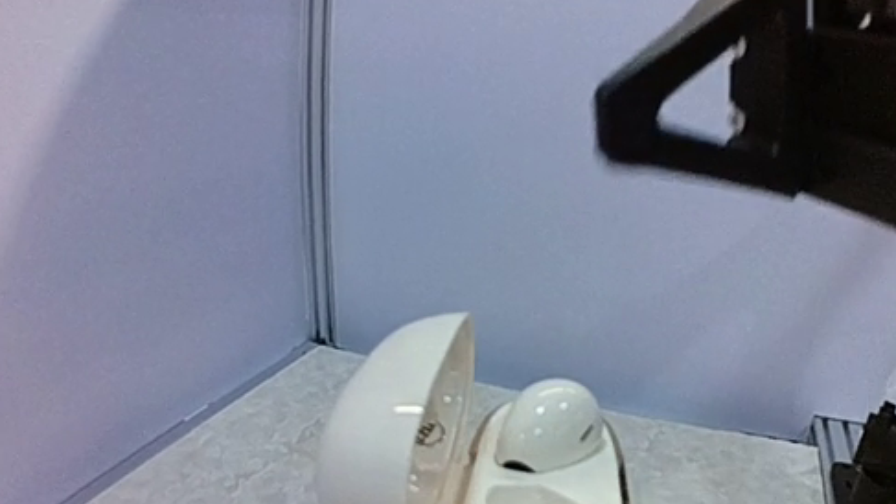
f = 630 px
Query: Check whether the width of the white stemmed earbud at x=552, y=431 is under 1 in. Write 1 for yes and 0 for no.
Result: 1
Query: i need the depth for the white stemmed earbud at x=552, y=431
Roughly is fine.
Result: 3 in
